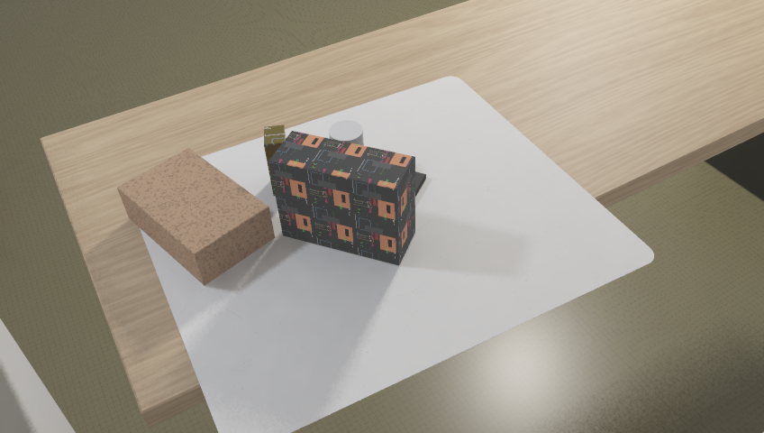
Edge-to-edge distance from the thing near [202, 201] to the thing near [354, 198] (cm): 0.9
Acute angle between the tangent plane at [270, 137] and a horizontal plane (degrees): 0
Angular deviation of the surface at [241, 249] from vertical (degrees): 0
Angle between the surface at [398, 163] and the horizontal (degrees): 0
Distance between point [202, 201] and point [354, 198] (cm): 18.6
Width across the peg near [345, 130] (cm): 4.2
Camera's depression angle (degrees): 44
